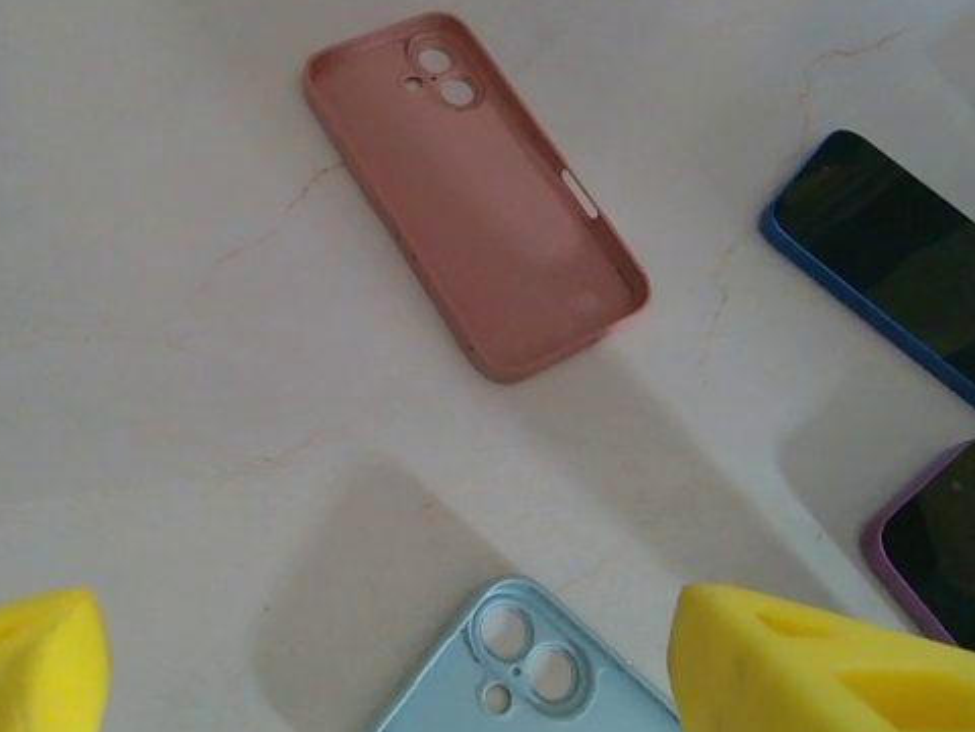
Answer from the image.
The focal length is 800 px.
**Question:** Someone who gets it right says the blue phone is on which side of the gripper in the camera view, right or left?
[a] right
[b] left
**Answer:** a

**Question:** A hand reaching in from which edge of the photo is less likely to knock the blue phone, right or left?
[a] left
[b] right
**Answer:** a

